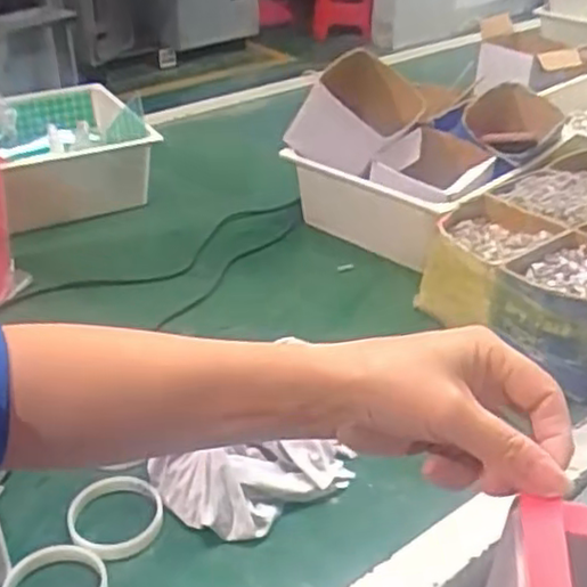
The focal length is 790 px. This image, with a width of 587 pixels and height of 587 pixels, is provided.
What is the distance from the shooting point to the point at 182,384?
362mm

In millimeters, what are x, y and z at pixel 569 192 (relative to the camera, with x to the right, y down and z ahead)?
(360, -132, 1047)

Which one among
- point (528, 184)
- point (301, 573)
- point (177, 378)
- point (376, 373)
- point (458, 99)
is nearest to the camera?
point (376, 373)

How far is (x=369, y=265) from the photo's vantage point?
1.113 metres

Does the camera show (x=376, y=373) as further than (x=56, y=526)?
No

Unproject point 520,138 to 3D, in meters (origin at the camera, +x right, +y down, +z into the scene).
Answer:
(0.306, -0.209, 1.082)

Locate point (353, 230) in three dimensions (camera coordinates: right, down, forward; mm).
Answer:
(85, -89, 1127)

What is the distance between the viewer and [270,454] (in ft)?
2.426

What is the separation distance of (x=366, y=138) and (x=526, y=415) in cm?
73.3

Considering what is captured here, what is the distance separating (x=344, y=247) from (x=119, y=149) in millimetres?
364

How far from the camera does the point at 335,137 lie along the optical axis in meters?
1.048

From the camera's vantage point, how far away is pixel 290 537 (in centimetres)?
70.3

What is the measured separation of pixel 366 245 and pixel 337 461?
426mm

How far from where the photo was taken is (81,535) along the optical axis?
677 mm

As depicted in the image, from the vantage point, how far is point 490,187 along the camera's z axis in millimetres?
1059

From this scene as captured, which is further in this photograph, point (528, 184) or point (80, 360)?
point (528, 184)

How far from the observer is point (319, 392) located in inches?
13.21

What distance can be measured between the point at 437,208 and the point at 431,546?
1.596 ft

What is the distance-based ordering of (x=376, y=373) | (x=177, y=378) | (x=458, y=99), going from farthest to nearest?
(x=458, y=99), (x=177, y=378), (x=376, y=373)

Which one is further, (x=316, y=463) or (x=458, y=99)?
(x=458, y=99)

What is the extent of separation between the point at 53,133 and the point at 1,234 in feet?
0.981

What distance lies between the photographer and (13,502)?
718mm

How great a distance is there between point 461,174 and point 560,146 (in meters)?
0.199
